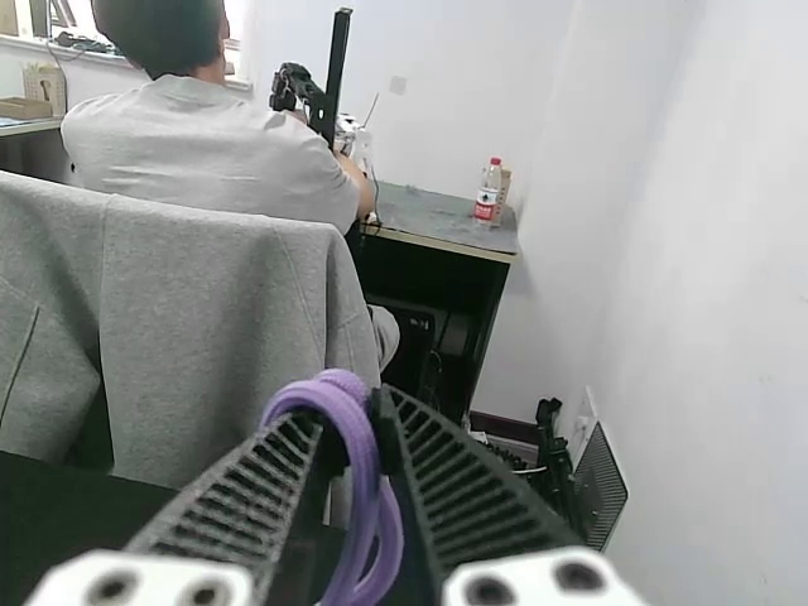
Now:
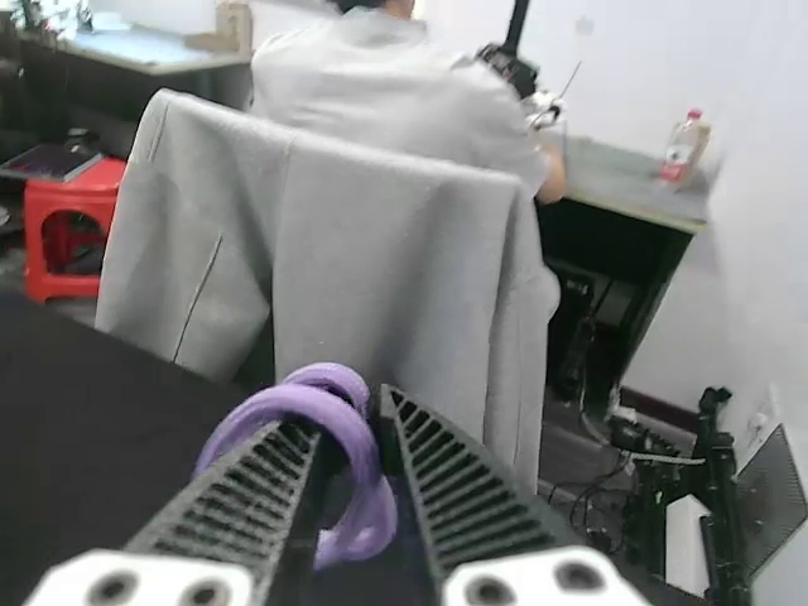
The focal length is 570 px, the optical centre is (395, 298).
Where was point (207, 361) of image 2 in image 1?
[32, 444]
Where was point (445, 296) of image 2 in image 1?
[280, 342]
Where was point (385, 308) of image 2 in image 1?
[222, 361]
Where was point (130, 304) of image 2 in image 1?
out of view
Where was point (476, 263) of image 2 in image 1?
[305, 307]
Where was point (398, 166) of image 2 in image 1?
[218, 223]
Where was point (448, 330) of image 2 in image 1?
[287, 374]
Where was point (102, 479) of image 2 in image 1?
out of view
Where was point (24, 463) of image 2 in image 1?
out of view
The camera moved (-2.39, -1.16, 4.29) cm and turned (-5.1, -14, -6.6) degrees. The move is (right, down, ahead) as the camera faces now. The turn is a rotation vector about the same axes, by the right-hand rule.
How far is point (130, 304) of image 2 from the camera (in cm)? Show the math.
In image 1: out of view, so can't triangulate
Estimated depth ≈ 64.1 cm
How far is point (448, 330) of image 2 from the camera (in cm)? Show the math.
In image 1: (287, 374)
Lens distortion: small
Corrected for the turn = (287, 374) rotated by (5.1, 14, 6.6) degrees = (423, 317)
Disparity in x = 423 − 448 = -25 px
Pixels from centre = 423 − 395 = 28 px
Depth = (focal length × move right − pixels from centre × move ahead) / disparity = (570 × (-2.39) − 28 × 4.29) / (-25) = (-1362.3 − 120.12) / (-25) = -1482.42 / (-25) = 59.3 cm
